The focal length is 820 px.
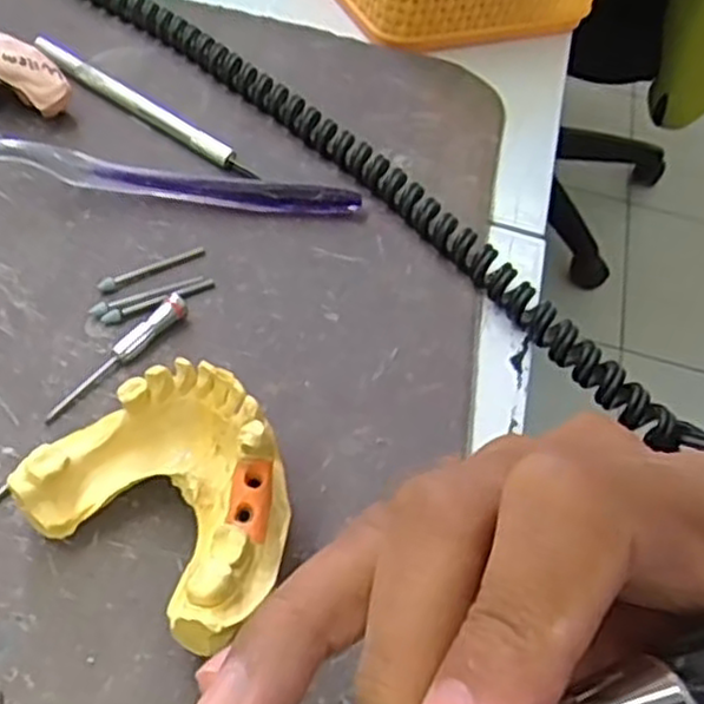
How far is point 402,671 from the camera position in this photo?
131 millimetres

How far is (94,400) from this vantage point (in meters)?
0.246

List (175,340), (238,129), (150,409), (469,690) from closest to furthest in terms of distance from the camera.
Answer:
(469,690)
(150,409)
(175,340)
(238,129)

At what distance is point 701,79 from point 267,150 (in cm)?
106.3

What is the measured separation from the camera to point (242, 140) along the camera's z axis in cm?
34.0

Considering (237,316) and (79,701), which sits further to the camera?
(237,316)

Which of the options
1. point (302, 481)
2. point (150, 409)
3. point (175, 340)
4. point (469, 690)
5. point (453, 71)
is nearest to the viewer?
point (469, 690)

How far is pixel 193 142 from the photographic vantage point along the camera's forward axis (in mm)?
328

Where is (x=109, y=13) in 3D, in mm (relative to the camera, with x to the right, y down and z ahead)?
(-117, -163, 381)

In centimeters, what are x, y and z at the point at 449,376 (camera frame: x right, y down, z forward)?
(3.2, 0.8, 27.8)

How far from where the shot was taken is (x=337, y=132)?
1.118 ft

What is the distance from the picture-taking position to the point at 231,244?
29.7 centimetres

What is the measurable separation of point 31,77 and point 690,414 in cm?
133.1

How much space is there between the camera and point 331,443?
25.3cm

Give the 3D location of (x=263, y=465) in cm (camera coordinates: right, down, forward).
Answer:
(-2.3, 2.9, 21.1)

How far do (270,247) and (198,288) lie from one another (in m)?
0.034

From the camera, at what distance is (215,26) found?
39.0cm

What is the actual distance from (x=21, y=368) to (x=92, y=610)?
84 millimetres

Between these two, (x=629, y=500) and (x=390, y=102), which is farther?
(x=390, y=102)

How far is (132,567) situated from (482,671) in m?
0.122

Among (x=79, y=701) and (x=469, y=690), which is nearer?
(x=469, y=690)

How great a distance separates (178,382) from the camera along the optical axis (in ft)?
0.708

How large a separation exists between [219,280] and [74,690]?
14.3 cm
